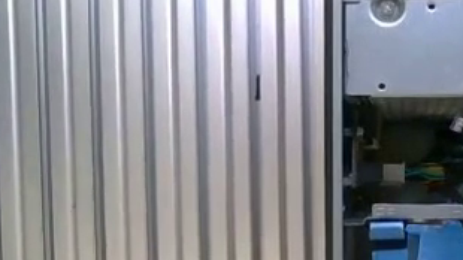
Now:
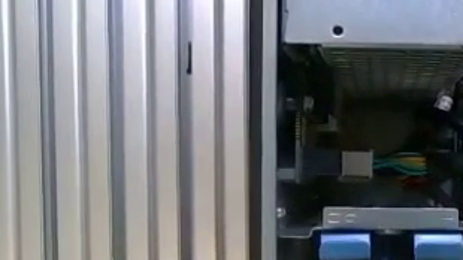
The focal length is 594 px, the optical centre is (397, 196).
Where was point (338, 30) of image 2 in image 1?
[382, 86]
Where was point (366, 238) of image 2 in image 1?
[401, 224]
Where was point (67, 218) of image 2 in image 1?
[165, 216]
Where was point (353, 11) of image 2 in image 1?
[392, 73]
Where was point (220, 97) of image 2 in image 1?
[282, 120]
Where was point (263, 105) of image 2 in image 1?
[333, 137]
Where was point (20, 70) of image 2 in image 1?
[128, 102]
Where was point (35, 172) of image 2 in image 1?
[140, 180]
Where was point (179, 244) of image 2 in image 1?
[251, 235]
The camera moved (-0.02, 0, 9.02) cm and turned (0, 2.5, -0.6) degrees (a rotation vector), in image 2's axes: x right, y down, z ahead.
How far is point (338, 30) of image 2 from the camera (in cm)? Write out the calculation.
Match in image 1: (382, 86)
Lens distortion: small
Without the rotation = (382, 86) rotated by (0, -2.5, 0.6) degrees = (357, 85)
Parallax in y = 85 − 30 = 55 px
Pixels from centre = 85 − 196 = -111 px
Depth = (focal length × move down − pixels from centre × move ahead) ÷ parallax = (594 × 0 − (-111) × 9.02) ÷ 55 = (0 − (-1001.22)) ÷ 55 = 1001.22 ÷ 55 = 18.2 cm
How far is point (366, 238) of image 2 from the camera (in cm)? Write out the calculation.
Match in image 1: (401, 224)
Lens distortion: small
Without the rotation = (401, 224) rotated by (0, -2.5, 0.6) degrees = (375, 224)
Parallax in y = 224 − 238 = -14 px
Pixels from centre = 224 − 196 = 28 px
Depth = (focal length × move down − pixels from centre × move ahead) ÷ parallax = (594 × 0 − 28 × 9.02) ÷ (-14) = (0 − 252.56) ÷ (-14) = -252.56 ÷ (-14) = 18.0 cm
